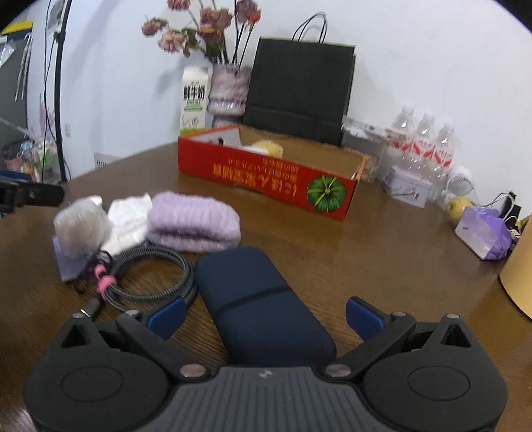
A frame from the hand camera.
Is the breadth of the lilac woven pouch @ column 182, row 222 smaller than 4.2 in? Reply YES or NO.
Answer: YES.
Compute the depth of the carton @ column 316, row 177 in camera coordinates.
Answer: Maybe 13.7 in.
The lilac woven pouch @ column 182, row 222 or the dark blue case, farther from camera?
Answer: That would be the lilac woven pouch.
